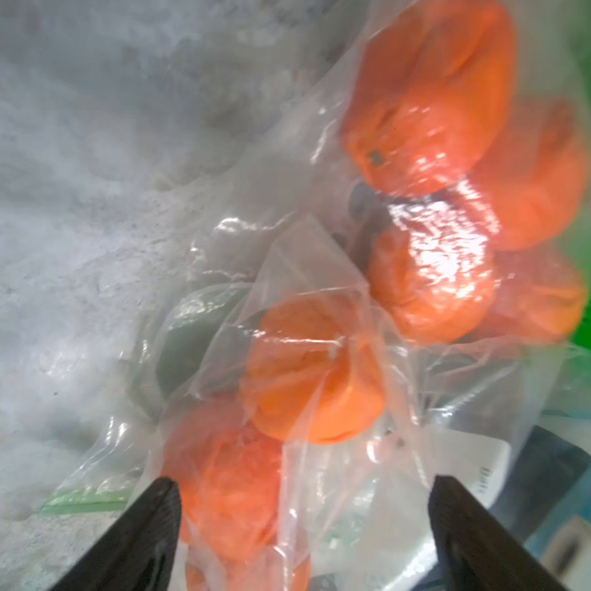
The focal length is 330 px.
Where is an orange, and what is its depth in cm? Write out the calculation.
Position in the image: (429, 105)
Opposite edges: (359, 72), (507, 117)
Apparent size = sqrt((507 - 359)^2 + (117 - 72)^2) = 155 px
True size: about 6.6 cm
Distance from the camera = focal length * true size / apparent size = 330 * 6.6 / 155 = 14.1 cm
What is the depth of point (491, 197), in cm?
15.5
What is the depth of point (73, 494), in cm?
19.1
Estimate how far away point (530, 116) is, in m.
0.152
